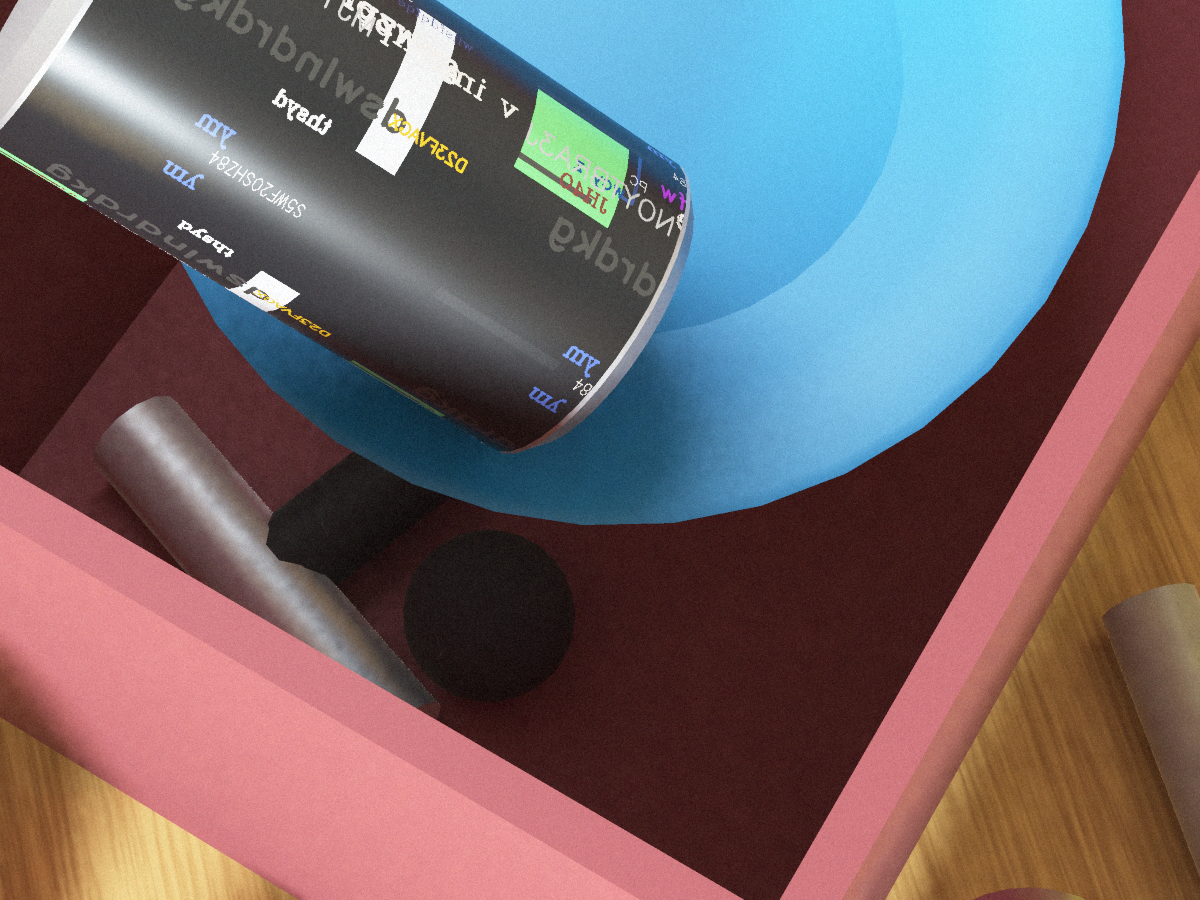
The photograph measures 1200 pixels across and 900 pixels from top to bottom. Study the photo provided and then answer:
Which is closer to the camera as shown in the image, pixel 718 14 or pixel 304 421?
pixel 718 14

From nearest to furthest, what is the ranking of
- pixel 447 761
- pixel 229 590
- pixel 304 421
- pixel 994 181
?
1. pixel 447 761
2. pixel 994 181
3. pixel 229 590
4. pixel 304 421

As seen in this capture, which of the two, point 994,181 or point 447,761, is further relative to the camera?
point 994,181

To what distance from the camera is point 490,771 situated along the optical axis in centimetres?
38.7

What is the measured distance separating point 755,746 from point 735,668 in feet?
0.069

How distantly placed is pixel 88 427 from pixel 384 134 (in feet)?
0.836

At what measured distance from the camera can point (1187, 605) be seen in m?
0.604

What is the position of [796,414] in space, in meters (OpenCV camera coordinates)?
(0.039, -0.007, 0.483)

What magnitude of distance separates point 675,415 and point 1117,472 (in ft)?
0.491

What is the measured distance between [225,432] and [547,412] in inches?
8.67

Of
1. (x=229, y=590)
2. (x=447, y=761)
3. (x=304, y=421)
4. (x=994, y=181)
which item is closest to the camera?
(x=447, y=761)

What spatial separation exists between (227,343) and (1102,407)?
311 mm

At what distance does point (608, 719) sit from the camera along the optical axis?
0.616 m

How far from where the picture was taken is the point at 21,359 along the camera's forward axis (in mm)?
613

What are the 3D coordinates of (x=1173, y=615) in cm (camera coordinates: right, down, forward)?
(14.2, 4.1, 60.1)

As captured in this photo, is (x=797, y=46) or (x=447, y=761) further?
(x=797, y=46)

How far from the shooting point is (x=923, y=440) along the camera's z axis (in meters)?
0.645

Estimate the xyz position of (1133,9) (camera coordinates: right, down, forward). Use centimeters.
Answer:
(15.4, -12.7, 69.8)

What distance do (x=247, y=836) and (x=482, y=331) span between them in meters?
0.174

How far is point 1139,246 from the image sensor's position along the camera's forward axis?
66.7 cm

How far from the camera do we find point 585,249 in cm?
43.6

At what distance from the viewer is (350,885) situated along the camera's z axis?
533mm

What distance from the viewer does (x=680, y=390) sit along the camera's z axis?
493mm
